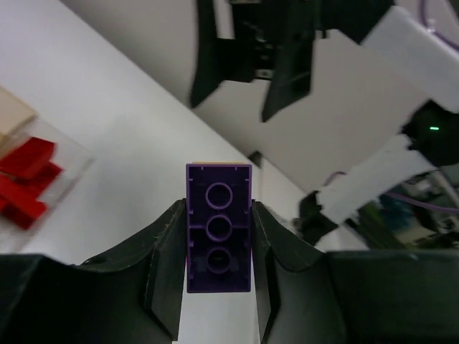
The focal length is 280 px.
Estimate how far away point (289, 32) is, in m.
0.259
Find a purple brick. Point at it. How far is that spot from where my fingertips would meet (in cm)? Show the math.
Where the fingertips would meet: pixel (219, 207), depth ≈ 14.9 cm
Purple brick: pixel (219, 189), depth ≈ 13.8 cm
Ahead = object depth - fingertip depth = 13.8 - 14.9 = -1.1 cm
Right of the fingertips ≈ 0.0 cm
Down from the fingertips ≈ -1.0 cm
Total distance = √(ahead² + right² + down²) = √((-1.1)² + 0.0² + (-1.0)²) = 1.5 cm
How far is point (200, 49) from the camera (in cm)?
30.4
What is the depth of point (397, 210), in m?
4.429
